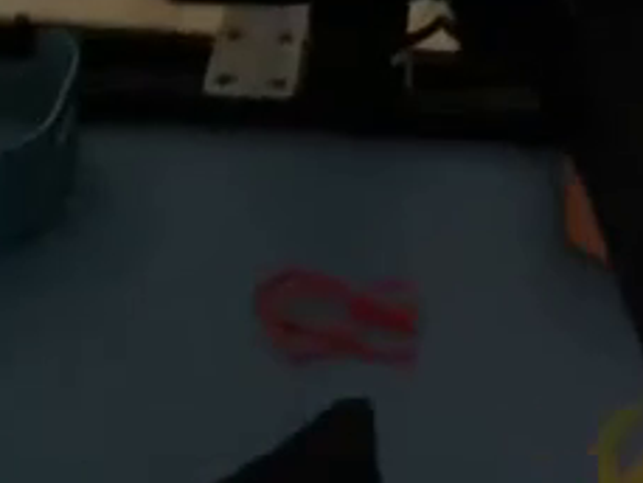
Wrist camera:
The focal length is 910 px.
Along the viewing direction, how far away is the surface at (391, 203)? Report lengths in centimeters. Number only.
49
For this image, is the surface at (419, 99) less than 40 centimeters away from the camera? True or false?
False
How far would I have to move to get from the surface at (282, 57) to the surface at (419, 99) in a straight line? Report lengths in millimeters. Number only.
83
